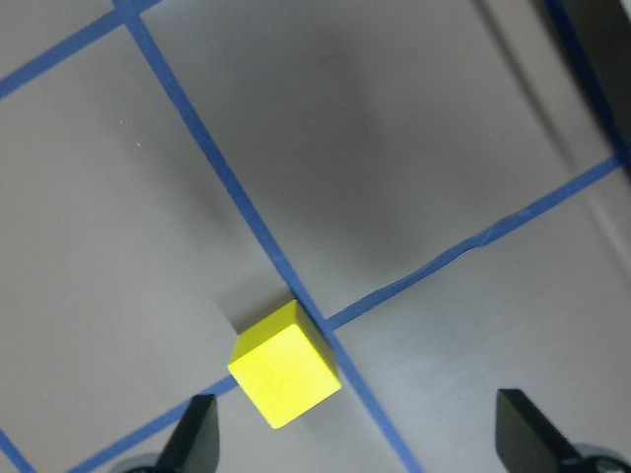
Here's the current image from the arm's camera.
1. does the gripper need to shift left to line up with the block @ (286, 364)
yep
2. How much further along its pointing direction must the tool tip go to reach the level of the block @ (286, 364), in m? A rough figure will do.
0.12 m or so.
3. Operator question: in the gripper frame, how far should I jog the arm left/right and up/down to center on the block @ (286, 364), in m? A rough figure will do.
Move the gripper 0.03 m left and 0.03 m down.
